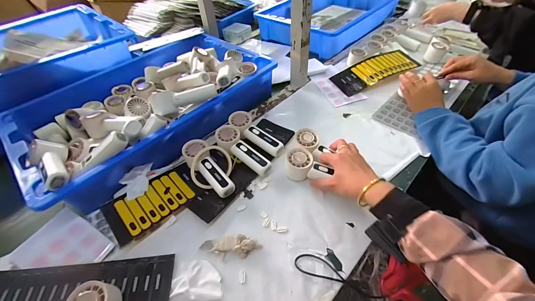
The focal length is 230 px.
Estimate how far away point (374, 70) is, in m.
0.758
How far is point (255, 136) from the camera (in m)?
0.549
